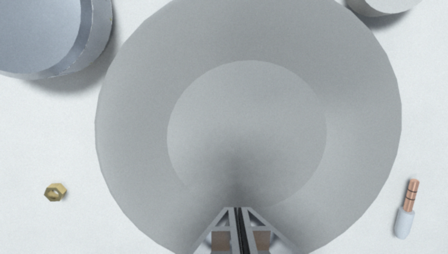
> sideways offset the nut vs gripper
About 14.2 centimetres left.
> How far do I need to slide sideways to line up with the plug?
Should be 15.3 centimetres right.
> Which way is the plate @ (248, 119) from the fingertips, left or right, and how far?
Around 1.5 centimetres right.
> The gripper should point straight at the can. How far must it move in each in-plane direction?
9.8 centimetres left and 7.5 centimetres up in the gripper's frame.
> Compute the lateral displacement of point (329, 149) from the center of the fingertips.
Roughly 7.9 centimetres right.
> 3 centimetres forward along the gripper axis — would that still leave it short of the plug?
Yep
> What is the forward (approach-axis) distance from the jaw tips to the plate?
The plate: 8.2 centimetres.
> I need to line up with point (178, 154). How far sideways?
Maybe 3.9 centimetres left.
